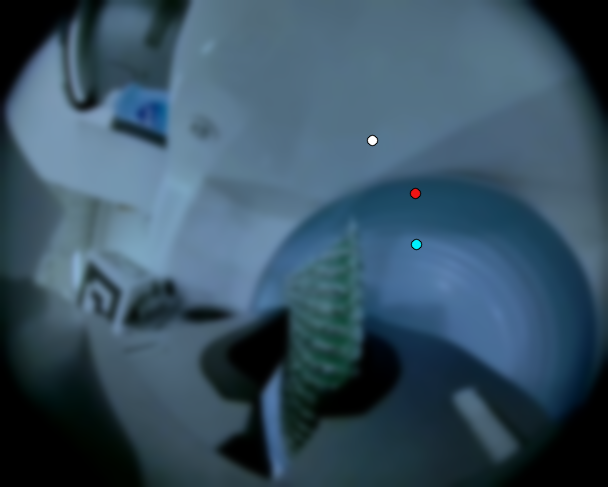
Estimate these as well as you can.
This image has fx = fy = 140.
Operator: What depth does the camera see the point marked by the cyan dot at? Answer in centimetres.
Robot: 7.6
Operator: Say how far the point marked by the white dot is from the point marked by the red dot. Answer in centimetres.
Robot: 3.8
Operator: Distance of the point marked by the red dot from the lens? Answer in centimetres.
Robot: 6.6
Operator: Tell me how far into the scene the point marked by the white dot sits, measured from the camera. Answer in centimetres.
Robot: 5.6
